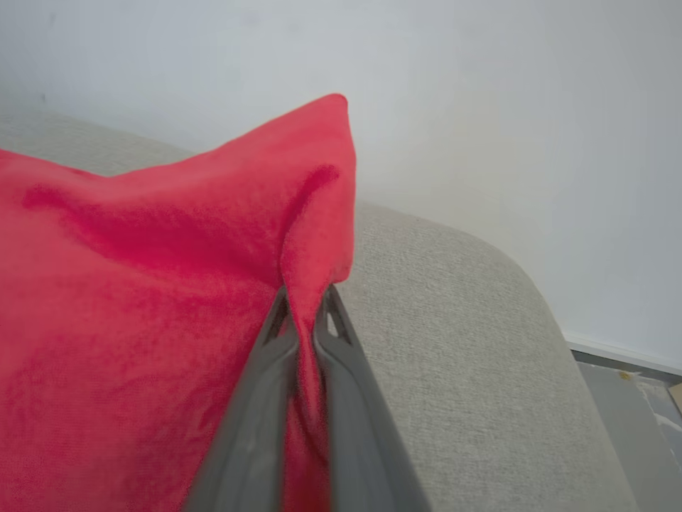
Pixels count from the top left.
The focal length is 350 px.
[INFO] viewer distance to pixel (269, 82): 0.356 metres
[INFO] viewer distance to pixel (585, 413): 0.237 metres
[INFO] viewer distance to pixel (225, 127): 0.386 metres
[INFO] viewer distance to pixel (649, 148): 0.399 metres
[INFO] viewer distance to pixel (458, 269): 0.300 metres
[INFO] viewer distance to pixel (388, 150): 0.404 metres
